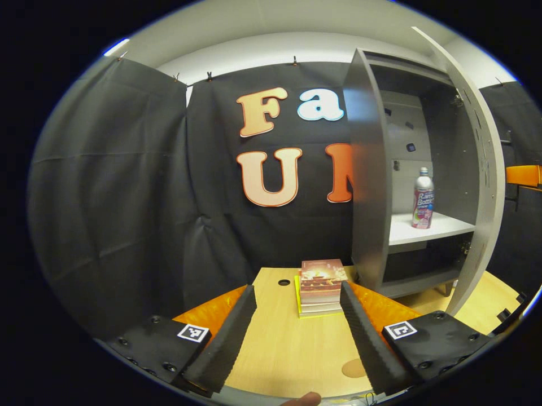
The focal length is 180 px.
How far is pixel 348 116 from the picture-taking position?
60.6 cm

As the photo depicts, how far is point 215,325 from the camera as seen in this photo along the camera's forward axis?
3.23 inches

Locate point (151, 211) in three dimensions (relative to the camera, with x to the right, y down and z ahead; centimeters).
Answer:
(-52.8, 3.6, 67.3)

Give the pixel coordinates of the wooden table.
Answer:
[285, 350]

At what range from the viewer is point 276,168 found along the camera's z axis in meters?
0.885

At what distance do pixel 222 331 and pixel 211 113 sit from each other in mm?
1117

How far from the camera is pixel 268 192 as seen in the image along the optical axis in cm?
91.5

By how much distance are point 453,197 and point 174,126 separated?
4.347ft

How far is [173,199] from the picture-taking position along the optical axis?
0.802 meters

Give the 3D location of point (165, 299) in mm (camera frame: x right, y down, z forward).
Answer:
(-516, 494, 625)

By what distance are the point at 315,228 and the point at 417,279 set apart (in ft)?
1.832

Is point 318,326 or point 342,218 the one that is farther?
point 342,218

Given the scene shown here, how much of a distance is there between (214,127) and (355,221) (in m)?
0.905

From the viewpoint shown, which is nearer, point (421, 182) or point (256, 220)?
point (421, 182)

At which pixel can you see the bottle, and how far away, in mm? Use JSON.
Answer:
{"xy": [423, 198], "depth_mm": 381}

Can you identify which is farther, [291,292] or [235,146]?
[235,146]

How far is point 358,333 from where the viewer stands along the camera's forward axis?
7.2 centimetres

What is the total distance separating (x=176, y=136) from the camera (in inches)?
32.23

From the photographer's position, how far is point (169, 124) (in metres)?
0.762
